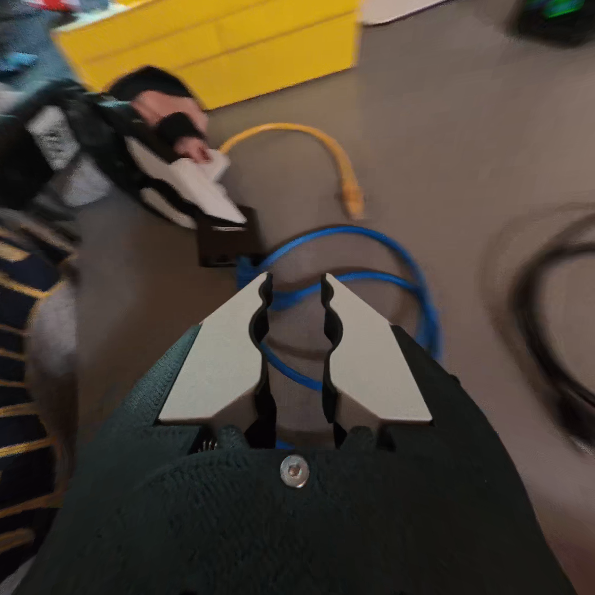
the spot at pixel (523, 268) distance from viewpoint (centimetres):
19.0
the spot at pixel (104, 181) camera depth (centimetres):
28.3
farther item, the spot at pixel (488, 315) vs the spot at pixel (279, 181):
spot at pixel (279, 181)
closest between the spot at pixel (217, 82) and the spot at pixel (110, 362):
spot at pixel (110, 362)
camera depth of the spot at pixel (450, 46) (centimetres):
27.1
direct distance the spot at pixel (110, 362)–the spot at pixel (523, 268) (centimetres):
35.4
